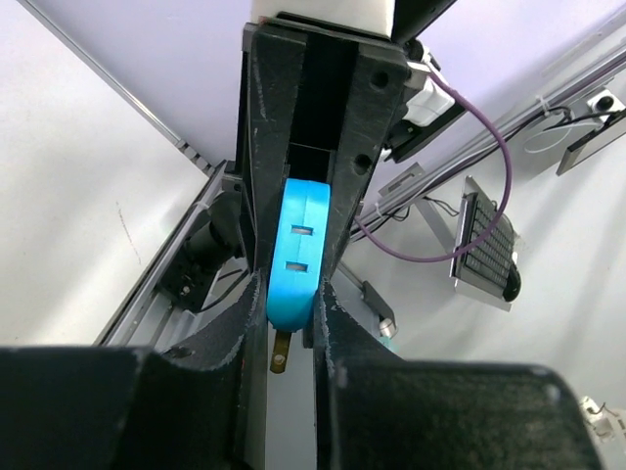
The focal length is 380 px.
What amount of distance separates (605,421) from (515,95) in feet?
2.675

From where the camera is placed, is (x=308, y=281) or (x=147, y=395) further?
(x=308, y=281)

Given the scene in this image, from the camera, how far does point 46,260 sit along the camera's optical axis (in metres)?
0.412

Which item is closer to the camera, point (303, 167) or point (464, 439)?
point (464, 439)

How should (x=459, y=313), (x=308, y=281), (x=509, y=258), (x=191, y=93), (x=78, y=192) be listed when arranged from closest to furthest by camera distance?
(x=308, y=281)
(x=78, y=192)
(x=191, y=93)
(x=509, y=258)
(x=459, y=313)

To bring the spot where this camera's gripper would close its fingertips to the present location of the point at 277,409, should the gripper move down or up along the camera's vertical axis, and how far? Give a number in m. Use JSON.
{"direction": "down", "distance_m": 0.229}

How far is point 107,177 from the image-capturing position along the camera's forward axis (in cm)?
54.2

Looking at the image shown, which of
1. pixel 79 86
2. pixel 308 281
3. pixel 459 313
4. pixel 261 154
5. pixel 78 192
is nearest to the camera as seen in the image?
pixel 308 281

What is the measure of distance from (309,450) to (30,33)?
75.4 cm

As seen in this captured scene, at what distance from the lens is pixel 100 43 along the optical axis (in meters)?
0.695

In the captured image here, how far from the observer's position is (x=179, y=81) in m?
0.722

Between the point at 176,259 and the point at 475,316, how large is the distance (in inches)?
36.39

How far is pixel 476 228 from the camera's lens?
0.630 m

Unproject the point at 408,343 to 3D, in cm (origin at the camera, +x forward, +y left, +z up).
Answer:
(120.4, -30.5, -33.3)

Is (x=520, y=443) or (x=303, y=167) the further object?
(x=303, y=167)

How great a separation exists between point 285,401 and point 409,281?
23.79 inches

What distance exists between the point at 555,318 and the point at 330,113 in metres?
1.222

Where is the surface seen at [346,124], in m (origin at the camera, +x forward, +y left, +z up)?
(0.153, -0.014, 0.045)

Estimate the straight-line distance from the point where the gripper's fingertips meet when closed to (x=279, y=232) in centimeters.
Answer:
2.6

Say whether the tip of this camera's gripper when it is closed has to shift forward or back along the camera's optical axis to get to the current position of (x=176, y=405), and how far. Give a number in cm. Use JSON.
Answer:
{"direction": "back", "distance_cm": 10.0}

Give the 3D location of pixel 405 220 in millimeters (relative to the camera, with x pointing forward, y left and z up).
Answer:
(947, -232, 41)

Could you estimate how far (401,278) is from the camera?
106.6 cm

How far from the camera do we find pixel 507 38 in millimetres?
652

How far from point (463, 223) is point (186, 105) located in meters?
0.560

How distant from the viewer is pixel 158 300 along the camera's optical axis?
1.632 feet

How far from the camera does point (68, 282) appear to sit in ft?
1.378

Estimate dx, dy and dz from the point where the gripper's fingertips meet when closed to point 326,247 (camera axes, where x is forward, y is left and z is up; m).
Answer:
(0.008, -0.012, 0.014)
